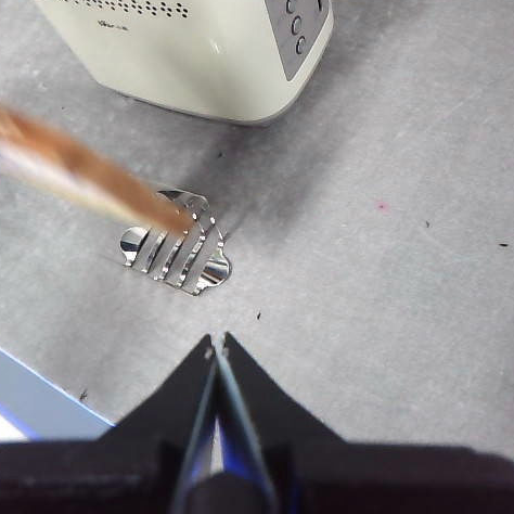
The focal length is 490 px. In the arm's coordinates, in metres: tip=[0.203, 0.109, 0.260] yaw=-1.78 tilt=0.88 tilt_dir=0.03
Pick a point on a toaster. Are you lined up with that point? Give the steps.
Toaster: at (232, 58)
Where the gripper would land, going straight down: (314, 458)
Error right in the picture: about -0.028 m
Error up in the picture: about 0.269 m
Picture right, in the arm's axes = (cos(yaw), sin(yaw)) = (cos(-1.78), sin(-1.78)) = (-0.208, -0.978)
Picture up, in the arm's axes = (-sin(yaw), cos(yaw)) = (0.978, -0.208)
Move = error right * picture right + error up * picture up = -0.028 * (-0.208, -0.978) + 0.269 * (0.978, -0.208) = (0.269, -0.029) m
Goal = tip + move = (0.203, 0.109) + (0.269, -0.029) = (0.472, 0.080) m
Distance to move = sqrt(0.269^2 + (-0.029)^2) = 0.271 m
Lined up (within 0.02 m)? 0.271 >= 0.02, so no
